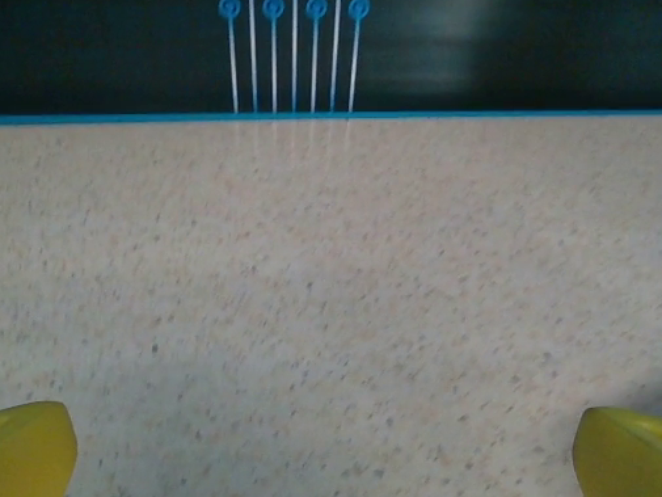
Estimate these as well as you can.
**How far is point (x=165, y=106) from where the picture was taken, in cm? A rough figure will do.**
48 cm.

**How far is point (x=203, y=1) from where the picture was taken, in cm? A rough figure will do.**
43 cm.

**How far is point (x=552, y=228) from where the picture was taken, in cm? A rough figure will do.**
36 cm.

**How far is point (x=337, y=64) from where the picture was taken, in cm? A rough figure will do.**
48 cm.

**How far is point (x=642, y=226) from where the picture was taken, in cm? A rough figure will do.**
37 cm.

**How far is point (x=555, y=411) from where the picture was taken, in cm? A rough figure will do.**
26 cm.

